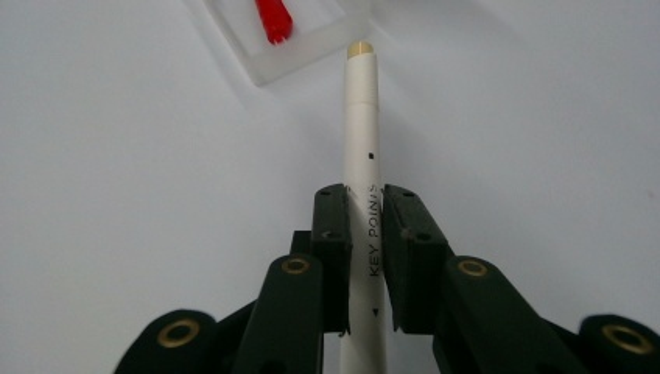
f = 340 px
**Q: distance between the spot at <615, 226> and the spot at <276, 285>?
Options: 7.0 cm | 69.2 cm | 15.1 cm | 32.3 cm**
15.1 cm

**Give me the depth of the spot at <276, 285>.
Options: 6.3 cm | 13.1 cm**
6.3 cm

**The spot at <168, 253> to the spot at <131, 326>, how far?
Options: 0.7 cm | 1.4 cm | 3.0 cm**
3.0 cm

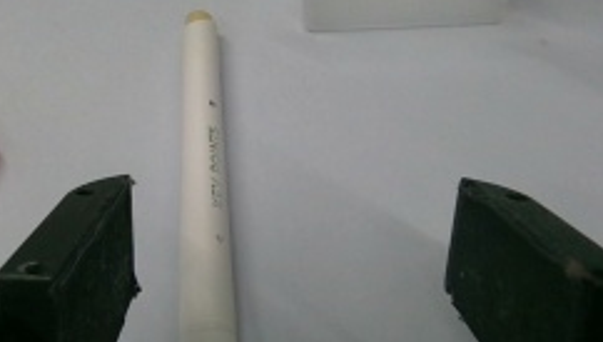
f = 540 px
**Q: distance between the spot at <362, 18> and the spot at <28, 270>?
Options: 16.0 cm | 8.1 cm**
16.0 cm

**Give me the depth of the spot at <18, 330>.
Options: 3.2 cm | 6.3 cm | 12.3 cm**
6.3 cm

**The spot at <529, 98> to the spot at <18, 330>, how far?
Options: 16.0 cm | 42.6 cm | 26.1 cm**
16.0 cm

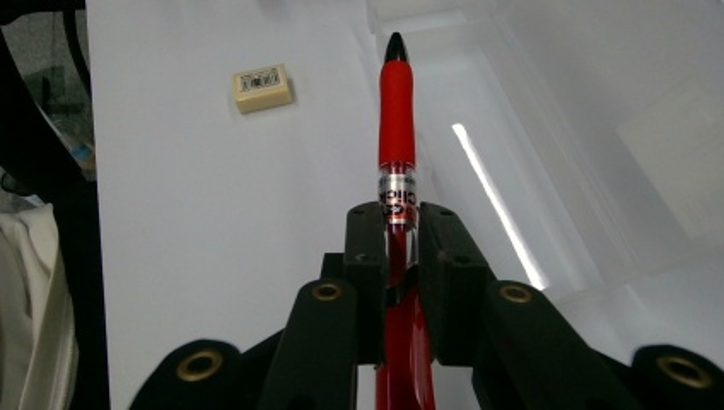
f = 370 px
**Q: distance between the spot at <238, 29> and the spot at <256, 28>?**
1.4 cm.

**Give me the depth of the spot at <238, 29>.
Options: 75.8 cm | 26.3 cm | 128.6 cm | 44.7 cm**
26.3 cm

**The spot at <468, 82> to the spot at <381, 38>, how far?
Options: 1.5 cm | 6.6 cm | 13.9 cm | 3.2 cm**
6.6 cm

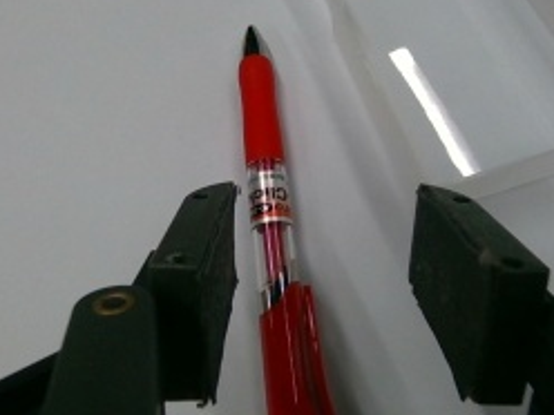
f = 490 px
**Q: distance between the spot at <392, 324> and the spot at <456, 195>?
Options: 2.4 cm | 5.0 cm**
5.0 cm

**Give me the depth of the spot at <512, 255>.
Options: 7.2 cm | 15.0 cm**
7.2 cm

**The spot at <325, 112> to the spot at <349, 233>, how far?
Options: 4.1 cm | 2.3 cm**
4.1 cm

